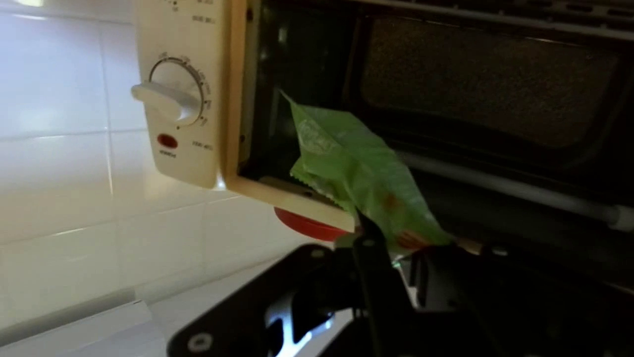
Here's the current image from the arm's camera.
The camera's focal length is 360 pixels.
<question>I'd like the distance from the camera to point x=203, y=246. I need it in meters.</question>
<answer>about 0.545 meters</answer>
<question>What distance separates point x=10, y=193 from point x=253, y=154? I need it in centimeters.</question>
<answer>about 27.5 centimeters</answer>
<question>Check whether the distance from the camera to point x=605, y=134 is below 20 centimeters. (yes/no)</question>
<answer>no</answer>
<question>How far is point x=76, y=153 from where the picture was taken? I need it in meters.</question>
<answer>about 0.386 meters</answer>
